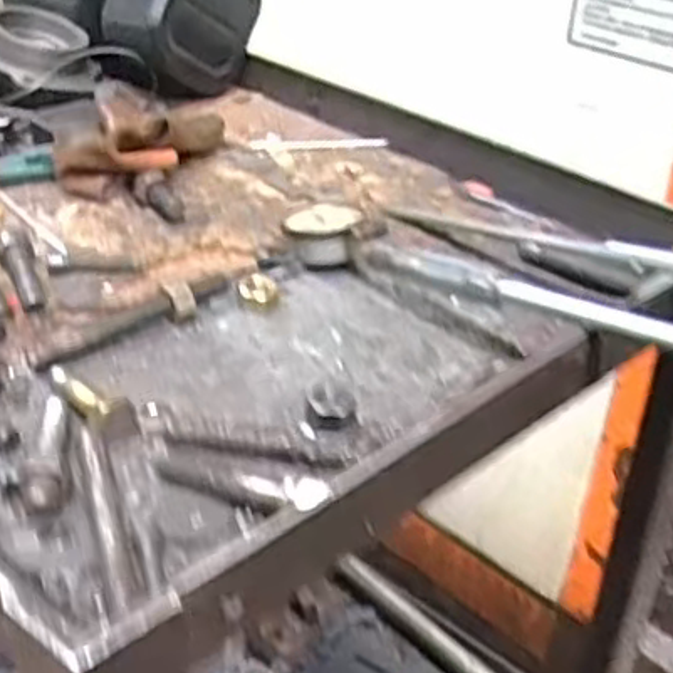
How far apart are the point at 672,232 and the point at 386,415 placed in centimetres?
25.5

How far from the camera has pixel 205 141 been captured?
0.769 metres

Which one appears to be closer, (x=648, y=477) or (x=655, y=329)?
(x=655, y=329)

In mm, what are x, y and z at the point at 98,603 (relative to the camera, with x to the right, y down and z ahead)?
(-100, 112, 417)

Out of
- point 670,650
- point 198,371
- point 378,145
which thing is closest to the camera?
point 198,371

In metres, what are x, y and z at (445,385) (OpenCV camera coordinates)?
(0.061, 0.028, 0.573)

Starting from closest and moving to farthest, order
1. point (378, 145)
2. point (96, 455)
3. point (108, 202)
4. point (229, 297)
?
point (96, 455) → point (229, 297) → point (108, 202) → point (378, 145)

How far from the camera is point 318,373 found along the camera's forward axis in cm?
57.5

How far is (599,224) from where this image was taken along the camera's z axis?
2.336 ft

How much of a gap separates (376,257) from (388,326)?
0.047 metres

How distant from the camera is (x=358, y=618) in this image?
101.2cm

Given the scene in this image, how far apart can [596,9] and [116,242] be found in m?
0.411

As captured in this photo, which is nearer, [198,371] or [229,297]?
[198,371]

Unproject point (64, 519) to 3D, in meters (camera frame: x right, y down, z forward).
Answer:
(-0.127, 0.085, 0.466)

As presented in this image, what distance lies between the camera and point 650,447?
733 mm

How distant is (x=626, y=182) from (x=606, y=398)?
19.4 centimetres

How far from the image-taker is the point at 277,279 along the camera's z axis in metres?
0.656

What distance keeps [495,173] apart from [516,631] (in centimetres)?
55.5

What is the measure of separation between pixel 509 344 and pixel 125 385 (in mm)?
225

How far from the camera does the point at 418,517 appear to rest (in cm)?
113.6

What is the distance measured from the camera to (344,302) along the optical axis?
25.15 inches

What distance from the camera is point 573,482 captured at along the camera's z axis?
969mm

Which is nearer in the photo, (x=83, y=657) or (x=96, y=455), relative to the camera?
(x=83, y=657)
